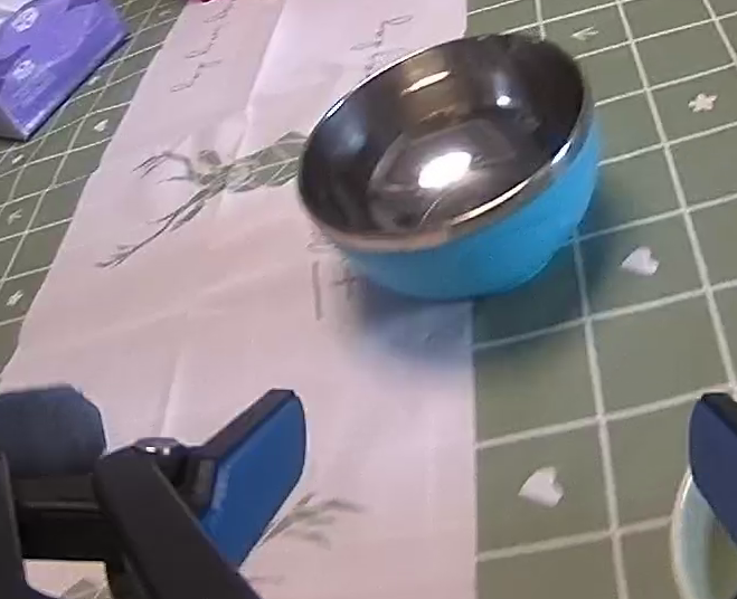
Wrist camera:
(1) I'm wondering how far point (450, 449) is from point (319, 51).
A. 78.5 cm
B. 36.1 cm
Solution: B
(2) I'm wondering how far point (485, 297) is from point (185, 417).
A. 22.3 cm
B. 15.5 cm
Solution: B
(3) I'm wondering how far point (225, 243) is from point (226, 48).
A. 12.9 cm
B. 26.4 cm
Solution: B
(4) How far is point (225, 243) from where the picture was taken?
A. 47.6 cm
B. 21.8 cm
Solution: A
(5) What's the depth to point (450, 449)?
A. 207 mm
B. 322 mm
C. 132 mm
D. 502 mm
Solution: B
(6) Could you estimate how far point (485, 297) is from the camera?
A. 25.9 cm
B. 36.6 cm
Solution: B
